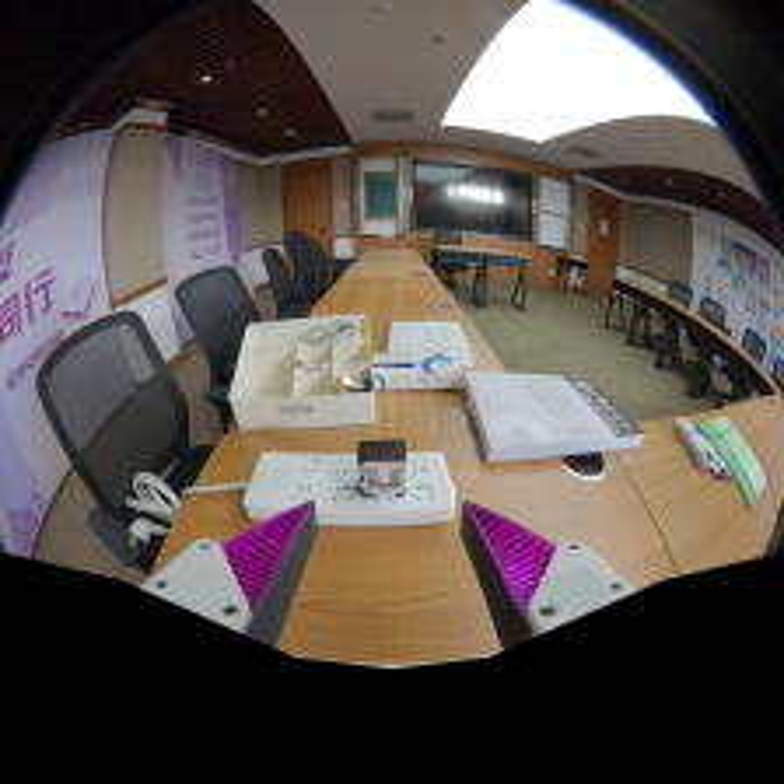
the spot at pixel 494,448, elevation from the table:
20 mm.
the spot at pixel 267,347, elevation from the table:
84 mm.
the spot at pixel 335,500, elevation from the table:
28 mm.
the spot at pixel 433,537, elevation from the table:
0 mm.
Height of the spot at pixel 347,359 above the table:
67 mm.
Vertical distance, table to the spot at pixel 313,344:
86 mm.
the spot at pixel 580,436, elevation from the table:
28 mm.
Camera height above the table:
271 mm.
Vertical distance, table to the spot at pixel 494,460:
0 mm.
